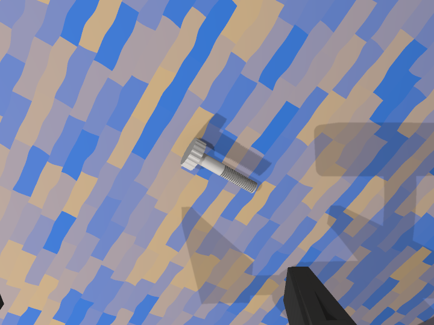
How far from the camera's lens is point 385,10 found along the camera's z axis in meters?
0.184

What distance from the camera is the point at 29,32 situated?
7.02 inches

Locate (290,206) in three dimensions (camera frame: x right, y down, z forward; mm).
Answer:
(52, 31, 232)

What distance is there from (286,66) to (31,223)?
0.196 meters

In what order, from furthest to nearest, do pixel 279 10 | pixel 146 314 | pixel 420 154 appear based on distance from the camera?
pixel 146 314
pixel 420 154
pixel 279 10

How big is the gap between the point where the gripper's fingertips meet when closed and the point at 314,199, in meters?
0.164

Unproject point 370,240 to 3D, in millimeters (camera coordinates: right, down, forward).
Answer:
(115, 58, 248)

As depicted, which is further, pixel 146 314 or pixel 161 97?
pixel 146 314

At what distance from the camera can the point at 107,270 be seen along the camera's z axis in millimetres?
246

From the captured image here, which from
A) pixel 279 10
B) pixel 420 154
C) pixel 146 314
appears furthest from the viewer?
pixel 146 314

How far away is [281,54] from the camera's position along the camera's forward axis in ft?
0.624

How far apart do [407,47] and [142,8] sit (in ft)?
0.498

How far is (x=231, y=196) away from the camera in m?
0.226

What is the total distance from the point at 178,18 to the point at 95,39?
4.7 centimetres

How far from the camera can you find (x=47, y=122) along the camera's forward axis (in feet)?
0.651

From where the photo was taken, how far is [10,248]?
0.233 meters

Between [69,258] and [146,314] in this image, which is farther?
[146,314]

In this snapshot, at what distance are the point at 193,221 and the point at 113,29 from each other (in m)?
0.131

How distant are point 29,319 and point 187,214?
0.516ft

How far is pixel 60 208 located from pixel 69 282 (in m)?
0.065

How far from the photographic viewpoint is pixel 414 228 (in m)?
0.246

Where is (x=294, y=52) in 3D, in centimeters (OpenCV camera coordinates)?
(4.5, -6.3, 19.0)

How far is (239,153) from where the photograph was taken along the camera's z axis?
0.214 meters

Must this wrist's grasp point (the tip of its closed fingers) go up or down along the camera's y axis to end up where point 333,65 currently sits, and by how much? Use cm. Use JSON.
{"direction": "up", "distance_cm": 9.2}

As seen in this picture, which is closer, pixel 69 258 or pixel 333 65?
pixel 333 65

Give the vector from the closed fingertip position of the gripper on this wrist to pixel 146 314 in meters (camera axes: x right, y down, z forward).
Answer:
(-0.035, 0.087, 0.172)

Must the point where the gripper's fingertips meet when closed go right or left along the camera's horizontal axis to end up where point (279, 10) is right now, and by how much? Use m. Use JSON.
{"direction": "right", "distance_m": 0.055}
